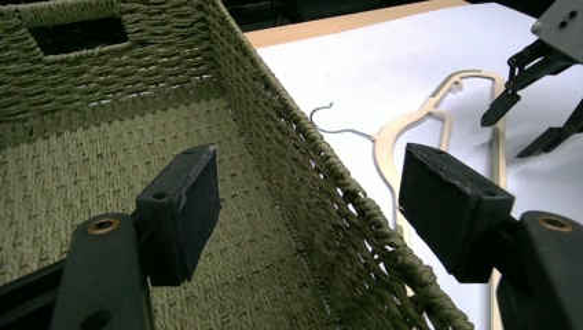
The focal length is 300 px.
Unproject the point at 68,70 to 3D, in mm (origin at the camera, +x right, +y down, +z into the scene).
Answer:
(-233, -99, 309)

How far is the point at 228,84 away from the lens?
12.65 inches

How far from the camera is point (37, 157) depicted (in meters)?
0.293

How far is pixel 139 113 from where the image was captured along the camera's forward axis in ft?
1.114

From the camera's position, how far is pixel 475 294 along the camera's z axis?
0.738 ft

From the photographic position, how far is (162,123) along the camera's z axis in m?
0.331

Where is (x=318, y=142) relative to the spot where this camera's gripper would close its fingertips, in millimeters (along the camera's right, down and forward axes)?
(9, -7, 47)

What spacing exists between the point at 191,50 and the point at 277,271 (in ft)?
0.883

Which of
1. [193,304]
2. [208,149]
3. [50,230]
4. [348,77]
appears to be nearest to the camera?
[208,149]

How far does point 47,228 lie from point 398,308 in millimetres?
272

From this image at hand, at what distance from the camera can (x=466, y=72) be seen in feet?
1.420

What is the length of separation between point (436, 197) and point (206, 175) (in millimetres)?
69

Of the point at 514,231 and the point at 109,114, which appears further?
the point at 109,114

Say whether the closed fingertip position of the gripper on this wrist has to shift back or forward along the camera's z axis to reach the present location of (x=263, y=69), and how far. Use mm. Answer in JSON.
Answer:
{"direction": "forward", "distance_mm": 92}

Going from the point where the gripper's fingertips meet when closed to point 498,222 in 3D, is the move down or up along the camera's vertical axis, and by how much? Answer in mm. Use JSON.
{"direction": "down", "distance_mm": 19}

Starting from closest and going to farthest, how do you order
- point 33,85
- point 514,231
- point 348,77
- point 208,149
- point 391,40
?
point 514,231, point 208,149, point 33,85, point 348,77, point 391,40

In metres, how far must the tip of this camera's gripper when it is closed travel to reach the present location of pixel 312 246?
0.121

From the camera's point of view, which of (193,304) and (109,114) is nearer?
(193,304)

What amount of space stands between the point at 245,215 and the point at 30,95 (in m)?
0.266

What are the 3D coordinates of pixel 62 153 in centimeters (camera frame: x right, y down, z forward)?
(-23.0, -1.2, 29.7)

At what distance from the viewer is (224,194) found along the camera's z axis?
27.1 cm

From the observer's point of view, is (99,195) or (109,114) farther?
(109,114)

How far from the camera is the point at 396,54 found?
0.462 m

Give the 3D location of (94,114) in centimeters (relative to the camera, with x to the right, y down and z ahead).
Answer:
(-22.3, -5.7, 33.5)

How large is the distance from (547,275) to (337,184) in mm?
97

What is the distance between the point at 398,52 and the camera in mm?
465

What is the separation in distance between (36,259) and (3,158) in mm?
134
